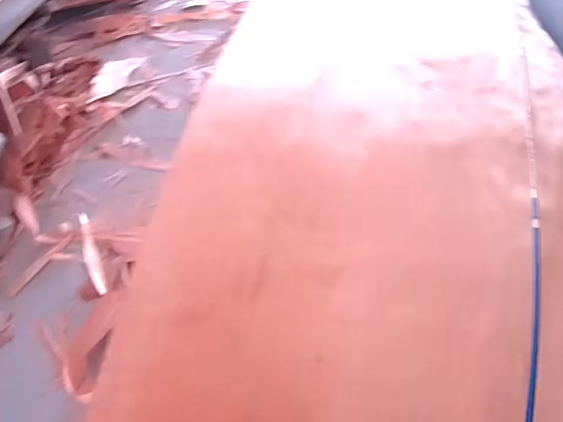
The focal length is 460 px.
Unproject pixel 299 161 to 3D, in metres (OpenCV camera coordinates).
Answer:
(0.044, -0.126, 1.171)

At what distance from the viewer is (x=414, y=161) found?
1154 millimetres

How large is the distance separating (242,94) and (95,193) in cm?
104.7

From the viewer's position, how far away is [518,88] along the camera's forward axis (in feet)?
4.50

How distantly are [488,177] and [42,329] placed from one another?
5.449ft

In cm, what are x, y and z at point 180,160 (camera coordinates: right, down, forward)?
(-26.6, -14.0, 120.7)

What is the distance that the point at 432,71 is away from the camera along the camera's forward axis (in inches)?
56.12

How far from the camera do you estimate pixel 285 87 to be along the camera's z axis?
4.624 feet

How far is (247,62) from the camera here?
1.51 metres

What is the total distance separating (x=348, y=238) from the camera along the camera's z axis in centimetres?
100.4

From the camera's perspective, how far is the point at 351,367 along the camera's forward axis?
816 millimetres

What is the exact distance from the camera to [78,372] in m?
1.43

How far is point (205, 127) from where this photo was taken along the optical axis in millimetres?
1299

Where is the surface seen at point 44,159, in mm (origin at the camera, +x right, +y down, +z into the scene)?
(-1153, -298, 2056)
